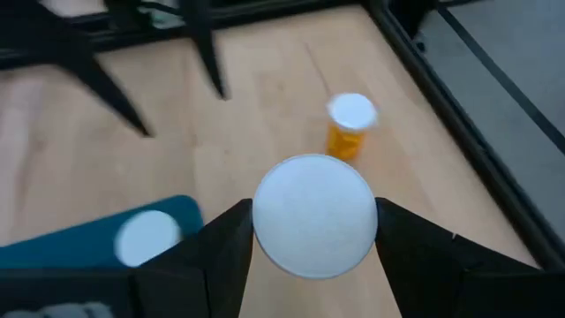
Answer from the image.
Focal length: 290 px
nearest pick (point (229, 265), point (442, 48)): point (229, 265)
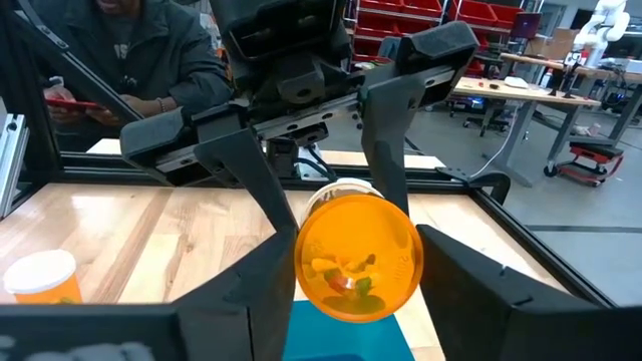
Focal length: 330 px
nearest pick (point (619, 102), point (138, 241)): point (138, 241)
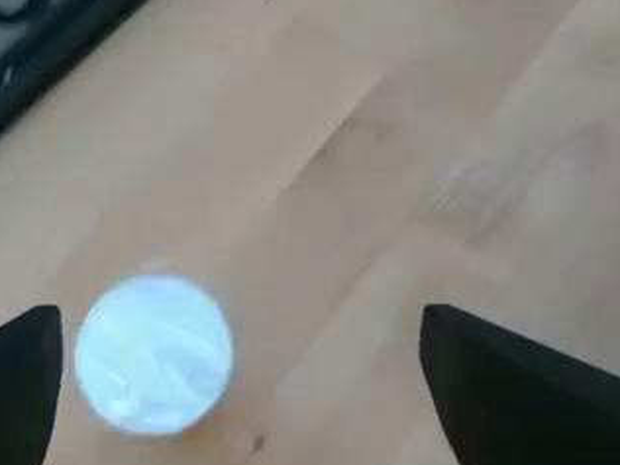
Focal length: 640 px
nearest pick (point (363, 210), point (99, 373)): point (99, 373)
